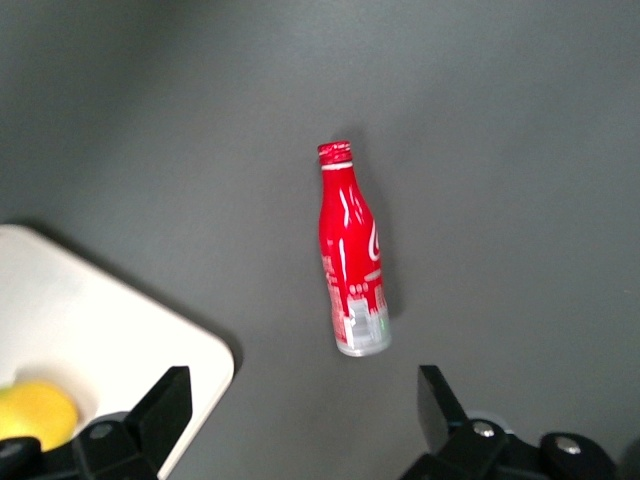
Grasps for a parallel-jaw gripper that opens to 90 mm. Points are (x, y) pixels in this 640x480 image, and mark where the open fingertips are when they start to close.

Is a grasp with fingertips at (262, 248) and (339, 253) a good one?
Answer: No

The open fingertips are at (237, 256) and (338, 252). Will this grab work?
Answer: No

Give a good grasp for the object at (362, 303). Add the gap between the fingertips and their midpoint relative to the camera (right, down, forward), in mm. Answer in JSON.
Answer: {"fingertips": [[308, 252], [388, 238]], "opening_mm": 69, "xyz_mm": [20, 5, 330]}

